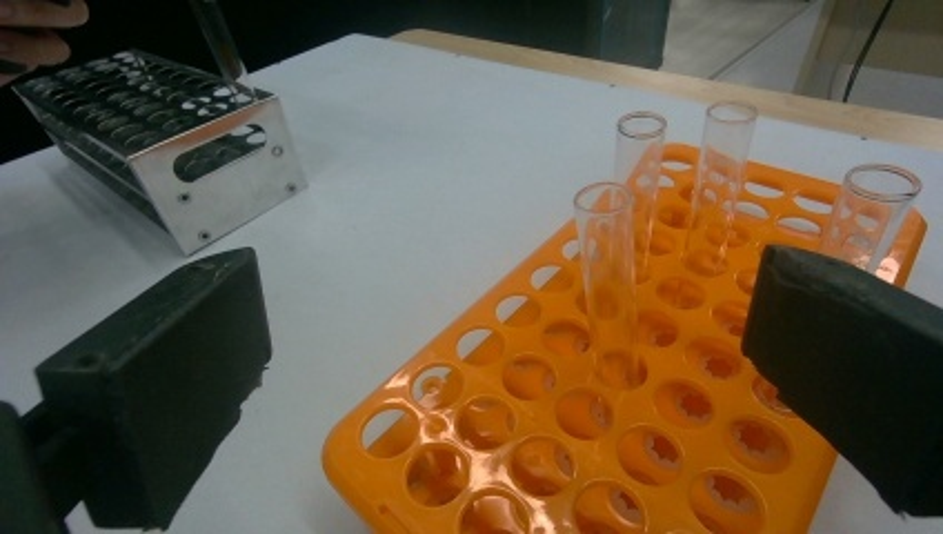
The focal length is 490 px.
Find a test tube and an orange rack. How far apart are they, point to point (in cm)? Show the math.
Test tube: at (726, 139), depth ≈ 15.7 cm
Orange rack: at (492, 443), depth ≈ 15.3 cm
Offset across the image ≈ 12.4 cm
Depth offset = 15.7 − 15.3 = 0.4 cm
Distance = √(offset across the image² + depth offset²) = √(12.4² + 0.4²) = 12.4 cm
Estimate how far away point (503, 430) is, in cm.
15.6
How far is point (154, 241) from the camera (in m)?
0.34
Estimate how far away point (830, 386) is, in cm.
6.9
